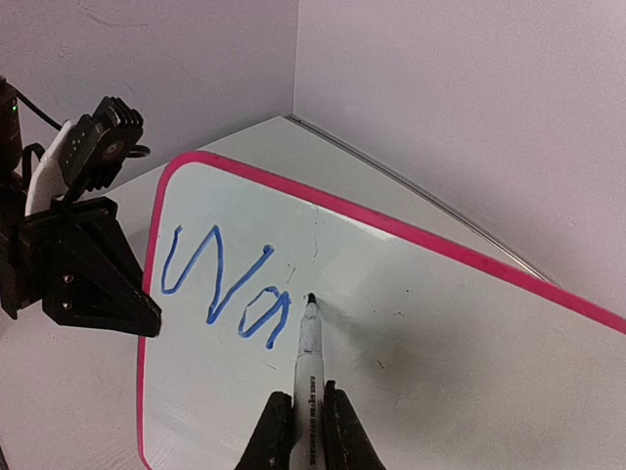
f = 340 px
farther from camera (the spot at pixel (251, 361) vs the marker near (305, 358)) = spot at pixel (251, 361)
farther from camera (the spot at pixel (251, 429) vs the spot at pixel (566, 32)) = spot at pixel (566, 32)
farther from camera (the spot at pixel (145, 333) vs the spot at pixel (371, 49)) = spot at pixel (371, 49)
farther from camera (the spot at pixel (387, 408) vs the spot at pixel (366, 169)) = spot at pixel (366, 169)
